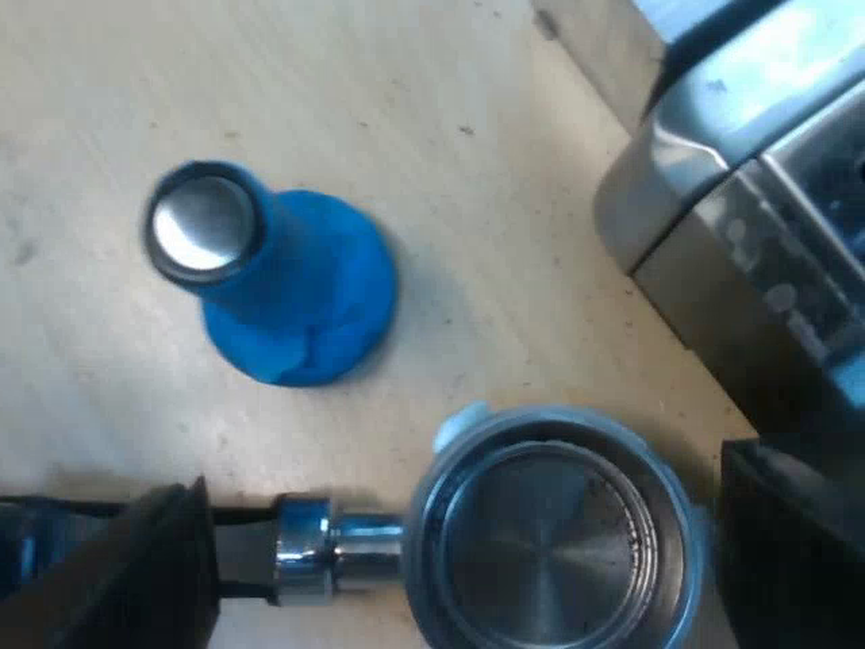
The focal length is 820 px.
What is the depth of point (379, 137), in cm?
21.9
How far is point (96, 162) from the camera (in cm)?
22.5
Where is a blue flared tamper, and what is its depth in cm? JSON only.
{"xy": [289, 271], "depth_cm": 15.6}
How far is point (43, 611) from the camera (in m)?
0.074
